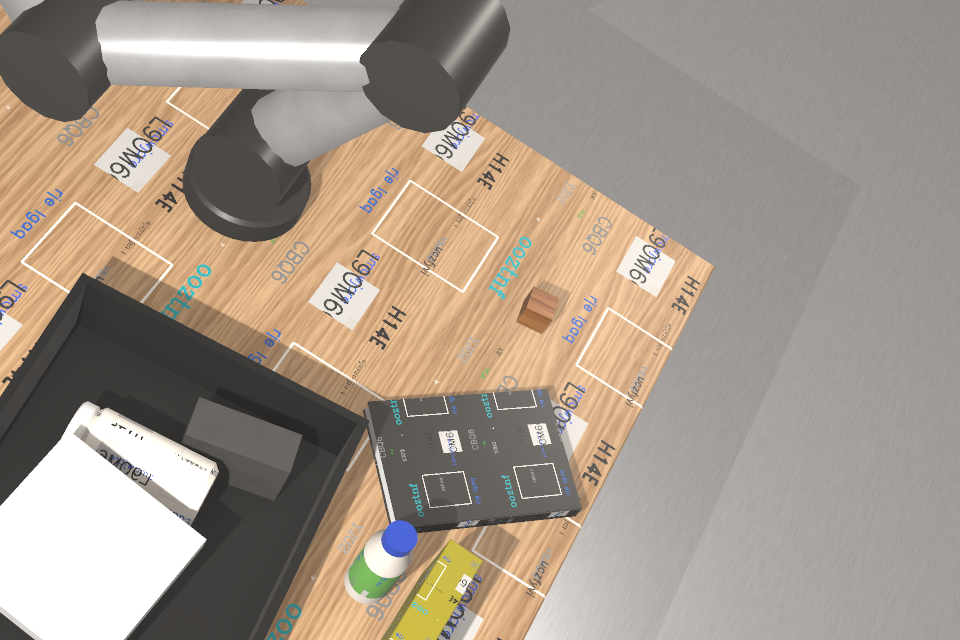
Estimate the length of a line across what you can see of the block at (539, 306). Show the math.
Physical span ~ 4.2 cm
Endpoints: (530, 327), (546, 292)
Apparent span = sqrt((546 - 530)**2 + (327 - 292)**2) = 38 px
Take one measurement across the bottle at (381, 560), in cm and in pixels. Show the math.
Physical span ~ 4.2 cm
Endpoints: (363, 547), (400, 575)
Apparent span = sqrt((400 - 363)**2 + (575 - 547)**2) = 46 px
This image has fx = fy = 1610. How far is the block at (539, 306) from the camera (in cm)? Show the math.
Distance from the camera = focal length * physical span / apparent span = 1610 * 4.2 / 38 = 177.9 cm
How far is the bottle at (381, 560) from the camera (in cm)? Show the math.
Distance from the camera = focal length * physical span / apparent span = 1610 * 4.2 / 46 = 147.0 cm
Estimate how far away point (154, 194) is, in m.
1.656
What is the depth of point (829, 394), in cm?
283.7
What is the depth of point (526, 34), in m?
3.031
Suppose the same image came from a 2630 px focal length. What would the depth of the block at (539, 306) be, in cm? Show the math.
Distance from the camera = focal length * physical span / apparent span = 2630 * 4.2 / 38 = 290.7 cm
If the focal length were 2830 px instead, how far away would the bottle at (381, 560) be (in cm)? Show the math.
Distance from the camera = focal length * physical span / apparent span = 2830 * 4.2 / 46 = 258.4 cm
